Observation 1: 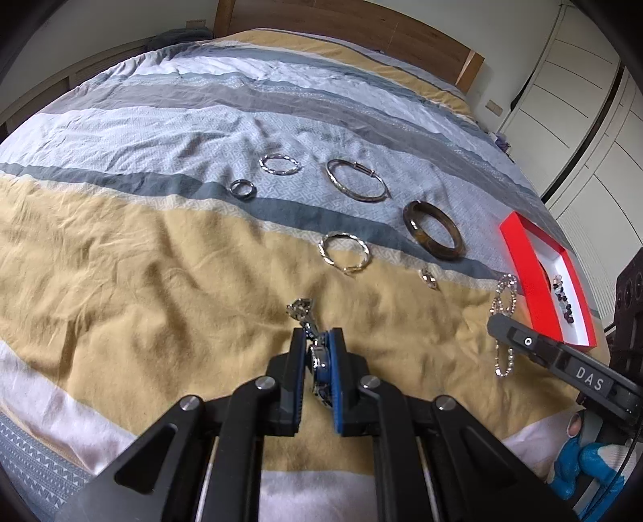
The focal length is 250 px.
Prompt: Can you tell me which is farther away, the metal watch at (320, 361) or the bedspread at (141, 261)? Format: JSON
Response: {"value": "bedspread"}

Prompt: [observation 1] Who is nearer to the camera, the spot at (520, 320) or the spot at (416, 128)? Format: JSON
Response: {"value": "spot at (520, 320)"}

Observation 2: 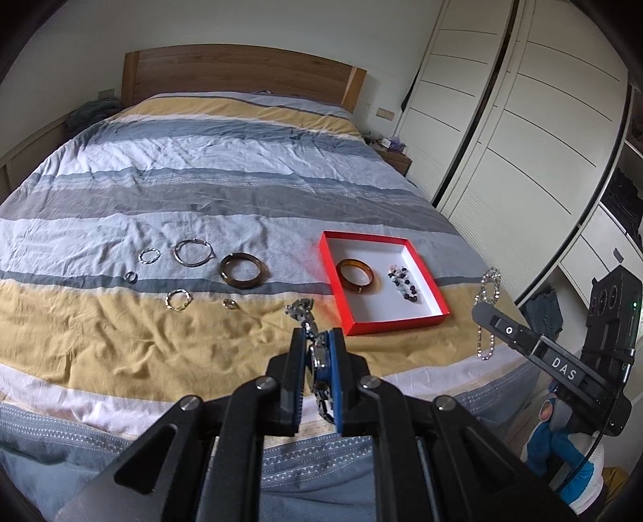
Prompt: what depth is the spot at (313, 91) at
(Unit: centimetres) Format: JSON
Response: {"value_cm": 150}

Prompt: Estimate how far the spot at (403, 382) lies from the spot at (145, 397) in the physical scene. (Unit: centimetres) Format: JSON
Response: {"value_cm": 35}

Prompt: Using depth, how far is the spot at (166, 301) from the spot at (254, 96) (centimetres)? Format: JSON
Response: {"value_cm": 150}

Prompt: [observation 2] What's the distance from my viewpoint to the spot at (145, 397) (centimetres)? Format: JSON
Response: {"value_cm": 21}

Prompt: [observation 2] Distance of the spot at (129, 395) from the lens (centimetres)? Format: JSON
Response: {"value_cm": 20}

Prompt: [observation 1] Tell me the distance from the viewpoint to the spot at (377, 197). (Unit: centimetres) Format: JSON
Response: {"value_cm": 24}

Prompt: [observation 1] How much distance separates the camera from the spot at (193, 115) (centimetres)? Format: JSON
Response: {"value_cm": 25}

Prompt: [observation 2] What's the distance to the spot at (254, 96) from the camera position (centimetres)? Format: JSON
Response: {"value_cm": 125}

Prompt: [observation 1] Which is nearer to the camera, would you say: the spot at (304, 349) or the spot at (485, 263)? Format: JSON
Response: {"value": "spot at (304, 349)"}

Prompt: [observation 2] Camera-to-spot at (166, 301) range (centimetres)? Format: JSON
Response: {"value_cm": 31}

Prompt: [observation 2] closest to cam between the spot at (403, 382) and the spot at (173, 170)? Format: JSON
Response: {"value": "spot at (403, 382)"}

